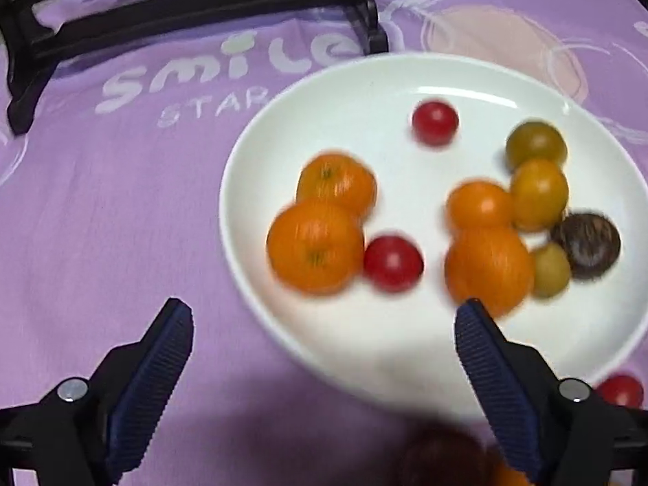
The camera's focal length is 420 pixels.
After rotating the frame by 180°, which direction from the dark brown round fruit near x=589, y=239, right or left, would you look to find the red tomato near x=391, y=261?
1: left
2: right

2: right

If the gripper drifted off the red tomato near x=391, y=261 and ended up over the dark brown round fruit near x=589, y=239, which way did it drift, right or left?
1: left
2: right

2: right

